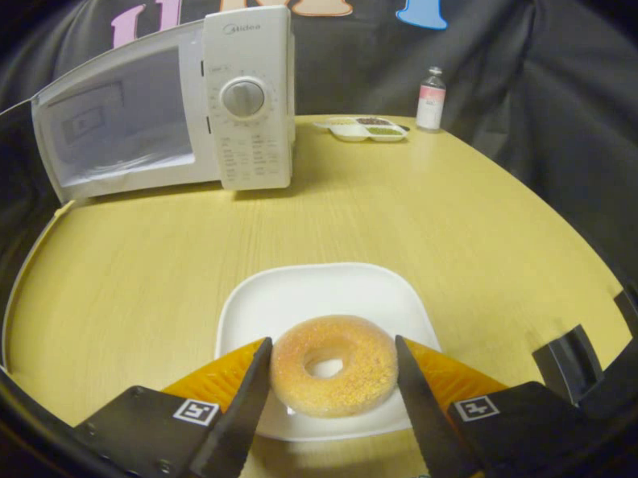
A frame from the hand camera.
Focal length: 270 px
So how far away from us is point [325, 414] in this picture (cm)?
9.3 cm
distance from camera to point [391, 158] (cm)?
38.6 cm
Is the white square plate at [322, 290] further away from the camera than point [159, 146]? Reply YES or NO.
NO
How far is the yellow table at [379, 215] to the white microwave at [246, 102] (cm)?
19.0 cm
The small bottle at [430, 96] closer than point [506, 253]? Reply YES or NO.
NO
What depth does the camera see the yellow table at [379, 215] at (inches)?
10.6 in
